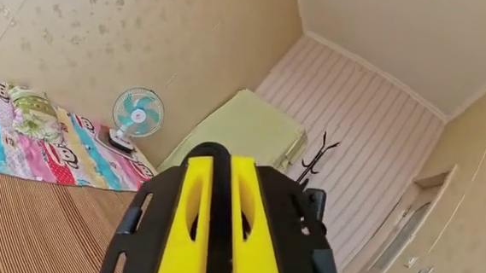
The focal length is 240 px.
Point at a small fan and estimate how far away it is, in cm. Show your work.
Position in the image: (137, 115)
Edges: (114, 110), (156, 131)
Apparent span = √((156 − 114)² + (131 − 110)²) = 47 px
Physical span ≈ 29.8 cm
Depth = focal length × physical span / apparent span = 240 × 29.8 / 47 = 152.2 cm
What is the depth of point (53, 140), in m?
0.953
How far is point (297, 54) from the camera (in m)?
2.593
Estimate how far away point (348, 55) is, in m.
2.407
